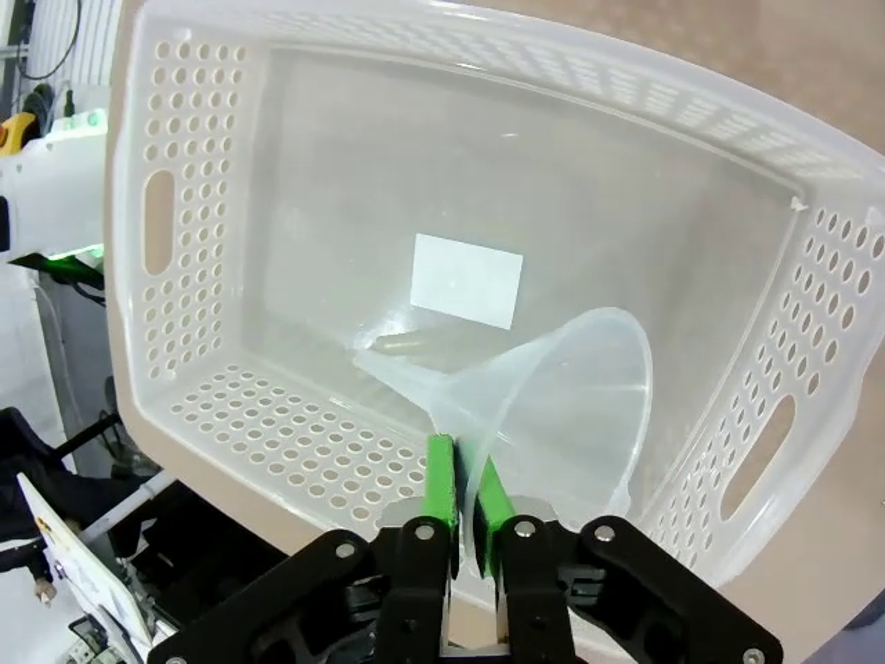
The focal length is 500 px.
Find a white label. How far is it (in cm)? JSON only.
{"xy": [468, 281], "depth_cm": 22.5}
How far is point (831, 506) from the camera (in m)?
0.195
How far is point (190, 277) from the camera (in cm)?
24.4
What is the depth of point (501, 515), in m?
0.112
